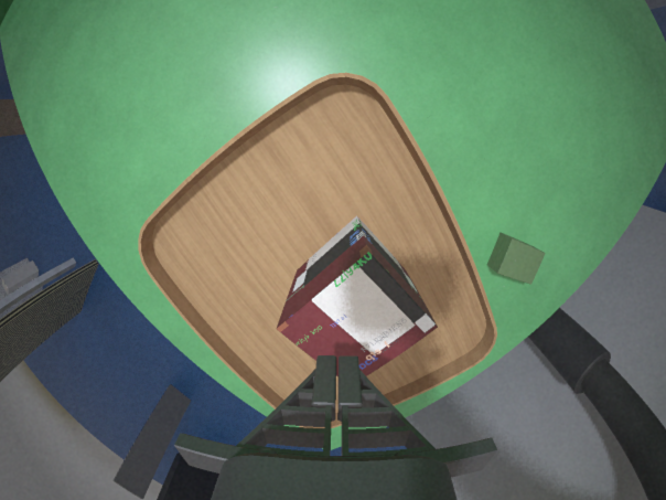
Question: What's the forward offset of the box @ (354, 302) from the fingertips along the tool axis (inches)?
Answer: 1.1 in

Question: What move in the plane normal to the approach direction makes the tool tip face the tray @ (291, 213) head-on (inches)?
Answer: 1.4 in to the left, 1.8 in up

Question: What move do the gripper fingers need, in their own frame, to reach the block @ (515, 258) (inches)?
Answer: 5.8 in to the right, 0.6 in up, 3.7 in forward

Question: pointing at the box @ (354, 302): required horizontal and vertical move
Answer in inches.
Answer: 0.3 in to the right, 0.6 in up

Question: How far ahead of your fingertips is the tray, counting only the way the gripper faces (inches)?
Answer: 4.3 in

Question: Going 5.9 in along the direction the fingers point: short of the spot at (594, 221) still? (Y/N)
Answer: N

